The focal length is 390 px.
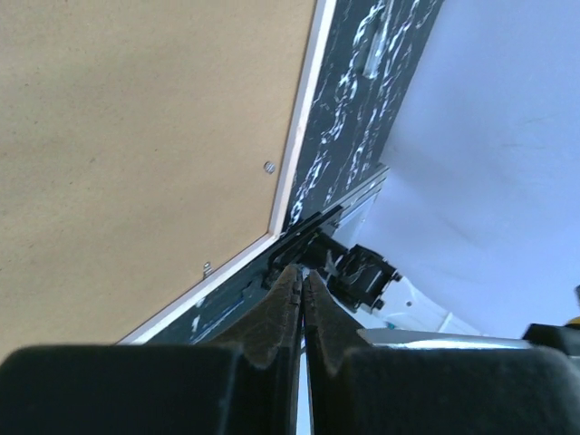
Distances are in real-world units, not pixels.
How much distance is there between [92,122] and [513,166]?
672mm

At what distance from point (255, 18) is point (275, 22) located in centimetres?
2.2

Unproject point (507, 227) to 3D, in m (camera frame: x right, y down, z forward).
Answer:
(0.408, 0.020, 0.714)

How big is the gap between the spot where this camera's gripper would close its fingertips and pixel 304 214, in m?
0.408

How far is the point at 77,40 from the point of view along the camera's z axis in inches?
6.81

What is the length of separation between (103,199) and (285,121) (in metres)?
0.177

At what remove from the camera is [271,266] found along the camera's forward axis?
549 millimetres

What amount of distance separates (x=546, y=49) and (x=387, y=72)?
0.260 meters

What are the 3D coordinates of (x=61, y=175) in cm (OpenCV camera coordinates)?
(-11.5, -2.1, 20.1)

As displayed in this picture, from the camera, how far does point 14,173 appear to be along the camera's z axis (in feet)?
0.594

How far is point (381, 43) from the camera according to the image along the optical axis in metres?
0.441

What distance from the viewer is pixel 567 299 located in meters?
0.707

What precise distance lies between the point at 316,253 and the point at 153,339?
27.7 cm

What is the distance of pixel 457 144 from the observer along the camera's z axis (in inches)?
27.61

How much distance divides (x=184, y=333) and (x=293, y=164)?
8.81 inches

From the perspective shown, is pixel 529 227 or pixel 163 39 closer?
pixel 163 39

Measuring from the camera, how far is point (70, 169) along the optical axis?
203 mm

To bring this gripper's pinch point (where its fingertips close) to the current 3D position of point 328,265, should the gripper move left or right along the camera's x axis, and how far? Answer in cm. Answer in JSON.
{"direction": "right", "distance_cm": 5.3}

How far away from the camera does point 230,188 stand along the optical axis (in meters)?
0.336

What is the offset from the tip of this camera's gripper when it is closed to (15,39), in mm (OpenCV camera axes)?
(-110, -88, 6)

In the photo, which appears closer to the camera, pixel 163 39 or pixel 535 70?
pixel 163 39

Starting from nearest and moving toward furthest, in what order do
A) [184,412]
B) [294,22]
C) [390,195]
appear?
[184,412]
[294,22]
[390,195]

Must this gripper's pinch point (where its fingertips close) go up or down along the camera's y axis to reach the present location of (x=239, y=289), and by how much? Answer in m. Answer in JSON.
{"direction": "down", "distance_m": 0.074}

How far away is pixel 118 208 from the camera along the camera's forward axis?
24.4cm

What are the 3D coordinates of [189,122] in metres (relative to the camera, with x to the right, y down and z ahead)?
(-0.064, -0.061, 0.256)

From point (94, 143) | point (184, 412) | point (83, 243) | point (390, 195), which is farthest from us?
point (390, 195)

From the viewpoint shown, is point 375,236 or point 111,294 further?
point 375,236
